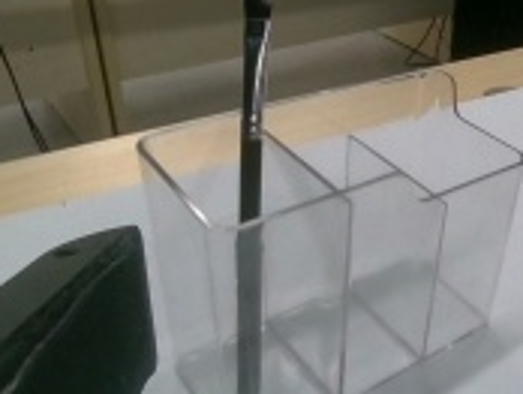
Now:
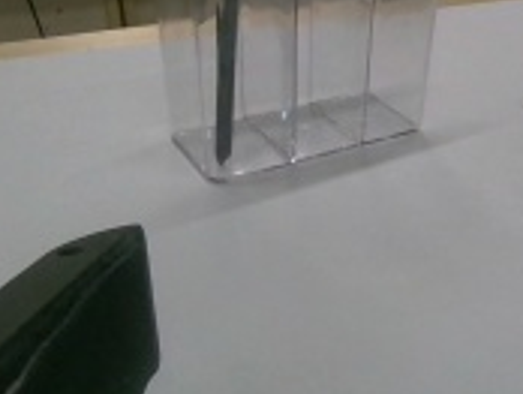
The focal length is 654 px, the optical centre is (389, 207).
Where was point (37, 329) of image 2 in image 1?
on the gripper
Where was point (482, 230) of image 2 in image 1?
out of view
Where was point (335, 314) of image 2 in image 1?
out of view
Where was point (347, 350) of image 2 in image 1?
out of view
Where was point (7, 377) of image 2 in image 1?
on the gripper
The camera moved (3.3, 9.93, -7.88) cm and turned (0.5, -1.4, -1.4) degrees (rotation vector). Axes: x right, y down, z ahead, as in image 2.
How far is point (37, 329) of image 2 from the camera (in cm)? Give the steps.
Same point in image 1: it moves with the camera, so can't triangulate
Depth by eye ≈ 6.6 cm
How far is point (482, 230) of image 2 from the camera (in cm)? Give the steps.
Same point in image 1: out of view, so can't triangulate
Depth by eye ≈ 29.6 cm
